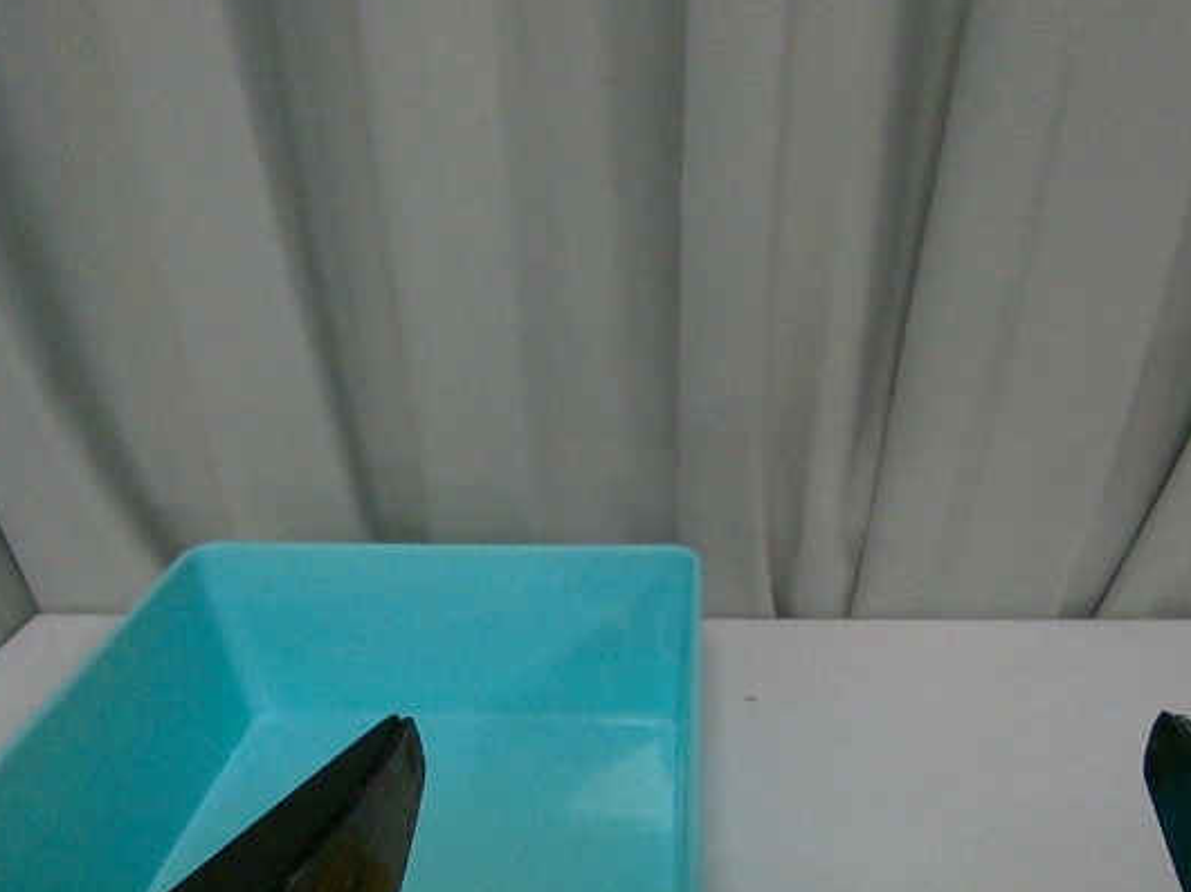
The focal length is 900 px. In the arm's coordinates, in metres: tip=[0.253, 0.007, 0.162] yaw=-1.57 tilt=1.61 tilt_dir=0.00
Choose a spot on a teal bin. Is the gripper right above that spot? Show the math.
Teal bin: pixel (691, 659)
Spot straight below the gripper: below the picture
Error right in the picture ≈ -0.003 m
Error up in the picture ≈ 0.223 m
Picture right, in the arm's axes = (cos(yaw), sin(yaw)) = (cos(-1.57), sin(-1.57)) = (0.001, -1.000)
Picture up, in the arm's axes = (-sin(yaw), cos(yaw)) = (1.000, 0.001)
Move = error right × picture right + error up × picture up = -0.003 × (0.001, -1.000) + 0.223 × (1.000, 0.001) = (0.223, 0.003) m
New position = tip + move = (0.253, 0.007) + (0.223, 0.003) = (0.476, 0.010) m
Length of the move = √(0.223² + 0.003²) = 0.223 m
Lined up (within 0.02 m)? 0.223 ≥ 0.02, so no
